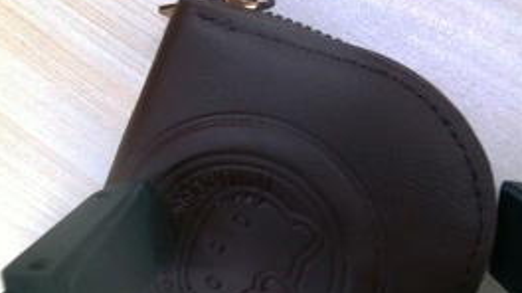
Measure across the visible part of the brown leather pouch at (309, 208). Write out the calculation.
Actual size ≈ 6.9 cm
Edge pixels: (164, 204), (492, 213)
Size in pixels = √((492 - 164)² + (213 - 204)²) = 328 px
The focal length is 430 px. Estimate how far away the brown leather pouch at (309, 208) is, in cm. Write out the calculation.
Depth = focal length · actual size / size in pixels = 430 · 6.9 / 328 = 9.0 cm
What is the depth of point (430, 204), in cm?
8.5
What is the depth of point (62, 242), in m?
0.067
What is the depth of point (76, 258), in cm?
6.5
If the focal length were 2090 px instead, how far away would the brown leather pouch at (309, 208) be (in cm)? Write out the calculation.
Depth = focal length · actual size / size in pixels = 2090 · 6.9 / 328 = 44.0 cm
